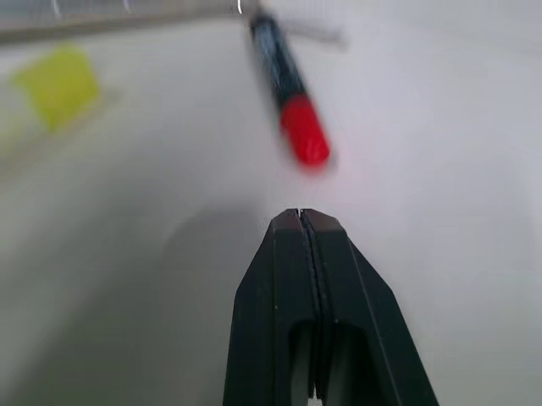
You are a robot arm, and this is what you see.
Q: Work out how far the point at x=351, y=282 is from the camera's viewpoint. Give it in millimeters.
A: Maybe 64 millimeters.
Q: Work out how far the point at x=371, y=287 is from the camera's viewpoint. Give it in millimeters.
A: Maybe 63 millimeters.
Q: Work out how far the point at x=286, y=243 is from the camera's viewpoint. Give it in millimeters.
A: Maybe 72 millimeters.
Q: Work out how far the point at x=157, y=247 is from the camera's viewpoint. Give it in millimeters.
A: Maybe 104 millimeters.
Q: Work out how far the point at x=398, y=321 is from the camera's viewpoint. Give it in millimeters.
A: Maybe 58 millimeters.
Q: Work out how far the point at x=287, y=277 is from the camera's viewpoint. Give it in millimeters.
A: Maybe 64 millimeters.
